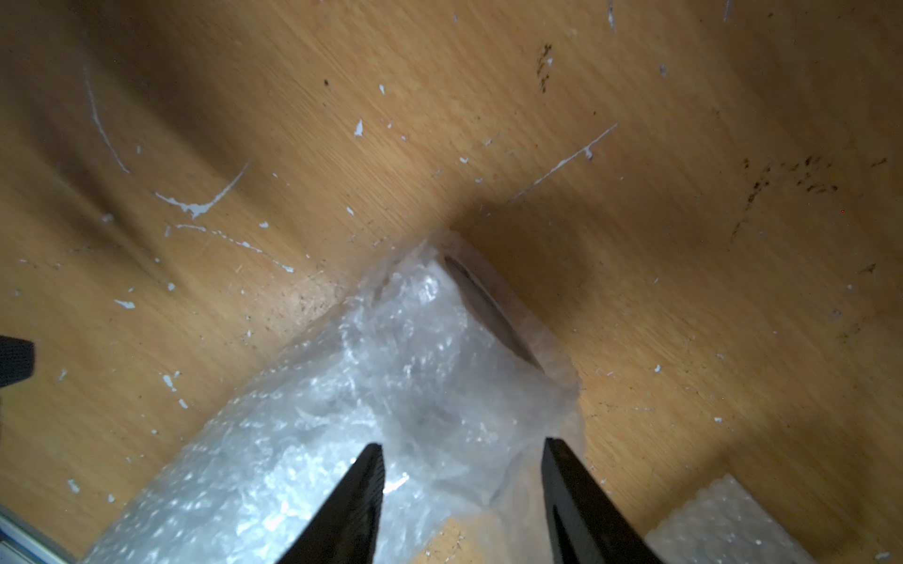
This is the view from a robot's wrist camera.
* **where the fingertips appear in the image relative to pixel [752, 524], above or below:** above
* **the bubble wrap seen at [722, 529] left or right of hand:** right
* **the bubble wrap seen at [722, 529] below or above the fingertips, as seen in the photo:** below
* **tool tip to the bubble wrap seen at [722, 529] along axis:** 0.025 m
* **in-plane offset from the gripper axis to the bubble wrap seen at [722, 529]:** right 0.129 m and down 0.081 m
